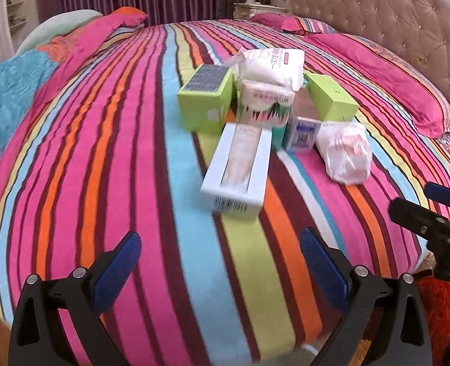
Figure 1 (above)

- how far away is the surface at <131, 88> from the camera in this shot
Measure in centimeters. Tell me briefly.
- Depth: 30.5 centimeters.
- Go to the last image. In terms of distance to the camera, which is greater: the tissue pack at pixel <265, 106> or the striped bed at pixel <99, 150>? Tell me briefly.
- Farther: the striped bed
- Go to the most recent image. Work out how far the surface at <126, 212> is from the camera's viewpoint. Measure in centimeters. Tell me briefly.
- Roughly 16.1 centimeters.
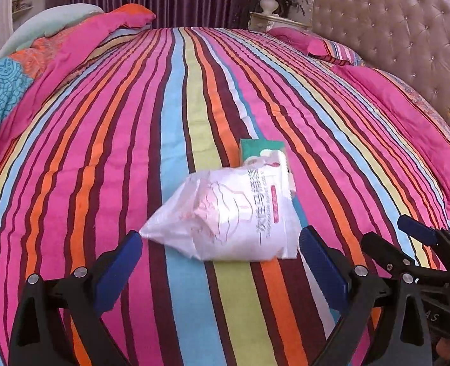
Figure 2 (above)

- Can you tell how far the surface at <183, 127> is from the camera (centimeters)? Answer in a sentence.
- The camera is 24.9 centimeters from the surface at <183, 127>.
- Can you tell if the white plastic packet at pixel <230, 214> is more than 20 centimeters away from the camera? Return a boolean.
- false
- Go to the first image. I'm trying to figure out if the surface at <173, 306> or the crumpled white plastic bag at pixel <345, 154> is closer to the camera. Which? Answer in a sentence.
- Pretty sure it's the surface at <173, 306>.
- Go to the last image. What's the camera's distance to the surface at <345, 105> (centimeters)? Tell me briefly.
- Depth: 38.6 centimeters.
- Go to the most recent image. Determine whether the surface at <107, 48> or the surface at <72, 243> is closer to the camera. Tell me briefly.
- The surface at <72, 243>, it seems.
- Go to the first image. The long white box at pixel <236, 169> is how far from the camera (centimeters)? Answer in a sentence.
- That's 15.3 centimeters.
